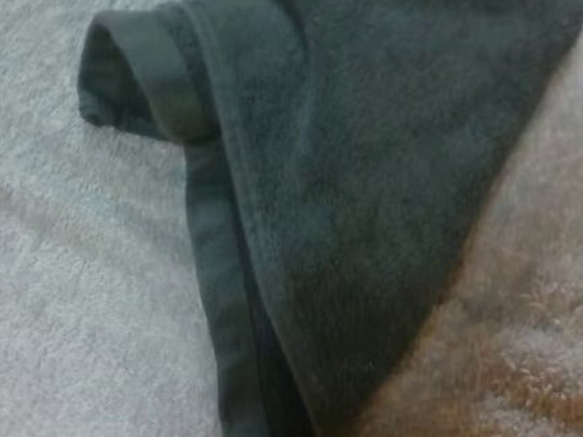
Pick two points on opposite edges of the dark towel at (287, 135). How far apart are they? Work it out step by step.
Physical span ≈ 17.7 cm
Endpoints: (87, 32), (469, 230)
Apparent span = √((469 - 87)² + (230 - 32)²) = 430 px
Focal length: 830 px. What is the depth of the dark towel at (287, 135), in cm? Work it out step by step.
Depth = focal length · physical span / apparent span = 830 · 17.7 / 430 = 34.2 cm
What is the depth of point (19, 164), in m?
0.355
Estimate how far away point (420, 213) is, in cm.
31.7
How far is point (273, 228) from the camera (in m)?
0.310
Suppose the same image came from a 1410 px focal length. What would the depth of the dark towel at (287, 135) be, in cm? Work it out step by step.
Depth = focal length · physical span / apparent span = 1410 · 17.7 / 430 = 58.0 cm
